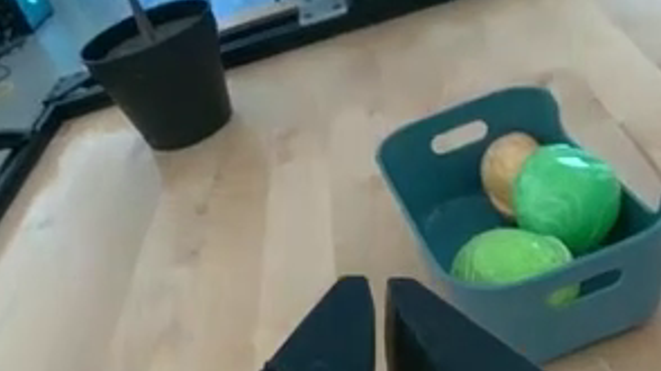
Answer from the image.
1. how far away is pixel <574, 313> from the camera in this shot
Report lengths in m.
0.306m
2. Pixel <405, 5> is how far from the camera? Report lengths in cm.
74.0cm
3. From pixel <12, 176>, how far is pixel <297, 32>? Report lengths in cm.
31.4cm
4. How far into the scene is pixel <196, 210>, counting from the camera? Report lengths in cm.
53.8cm
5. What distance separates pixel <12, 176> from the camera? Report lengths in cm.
67.8cm
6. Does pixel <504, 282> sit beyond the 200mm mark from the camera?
yes
